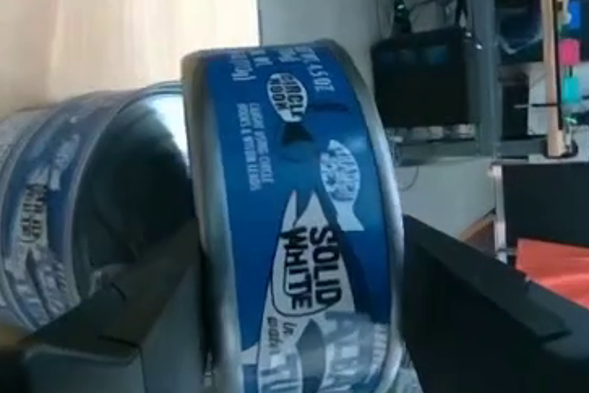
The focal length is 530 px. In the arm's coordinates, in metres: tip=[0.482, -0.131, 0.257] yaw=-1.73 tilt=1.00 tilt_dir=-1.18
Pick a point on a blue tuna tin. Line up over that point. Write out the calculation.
Blue tuna tin: at (289, 211)
Spot straight below the gripper: (9, 221)
Gap right in the image ≈ -0.022 m, after correcting for the viewing angle (in raw pixels, the point is right of the landing spot)
Gap up in the image ≈ 0.006 m
Image right, in the arm's axes = (cos(yaw), sin(yaw)) = (cos(-1.73), sin(-1.73)) = (-0.159, -0.987)
Image up, in the arm's axes = (-sin(yaw), cos(yaw)) = (0.987, -0.159)
Move = gap right * image right + gap up * image up = -0.022 * (-0.159, -0.987) + 0.006 * (0.987, -0.159) = (0.009, 0.021) m
Goal = tip + move = (0.482, -0.131) + (0.009, 0.021) = (0.491, -0.110) m
Distance to move = sqrt(0.009^2 + 0.021^2) = 0.023 m
Already lined up (within 0.02 m)? 0.023 >= 0.02, so no
